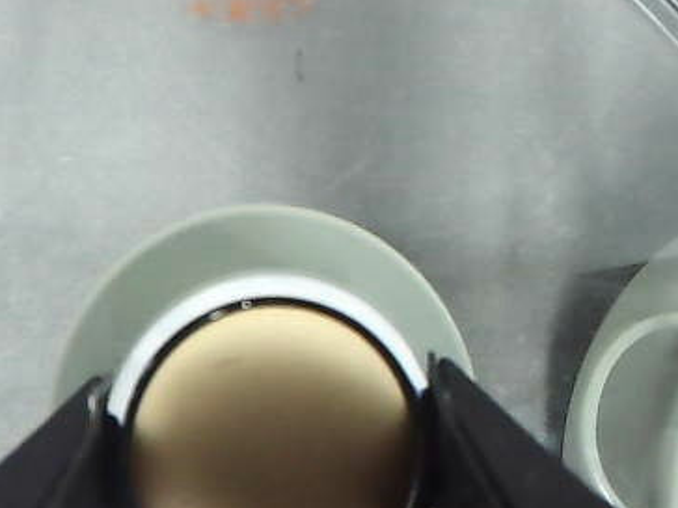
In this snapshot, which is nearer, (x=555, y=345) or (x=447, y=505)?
(x=447, y=505)

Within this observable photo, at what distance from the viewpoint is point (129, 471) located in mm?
107

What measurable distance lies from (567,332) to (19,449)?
1.166 ft

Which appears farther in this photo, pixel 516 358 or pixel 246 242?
pixel 516 358

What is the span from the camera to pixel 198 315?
0.11m

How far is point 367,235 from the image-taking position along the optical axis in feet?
0.45

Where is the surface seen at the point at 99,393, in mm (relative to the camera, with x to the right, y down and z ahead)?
(-32, 19, 114)

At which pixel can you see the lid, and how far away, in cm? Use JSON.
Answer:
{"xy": [226, 60], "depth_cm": 39.5}

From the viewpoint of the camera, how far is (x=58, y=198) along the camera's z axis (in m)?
0.40

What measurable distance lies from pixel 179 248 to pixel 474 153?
318 millimetres

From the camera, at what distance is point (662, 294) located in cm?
31.6

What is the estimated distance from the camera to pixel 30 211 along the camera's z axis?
400mm

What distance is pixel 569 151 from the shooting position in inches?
16.43

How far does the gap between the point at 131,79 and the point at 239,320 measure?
31.1cm

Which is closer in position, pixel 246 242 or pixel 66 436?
pixel 66 436

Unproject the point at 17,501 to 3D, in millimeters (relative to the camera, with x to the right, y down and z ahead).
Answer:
(-33, 25, 87)

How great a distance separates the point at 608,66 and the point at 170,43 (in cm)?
20.5

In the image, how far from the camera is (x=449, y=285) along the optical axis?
418 millimetres
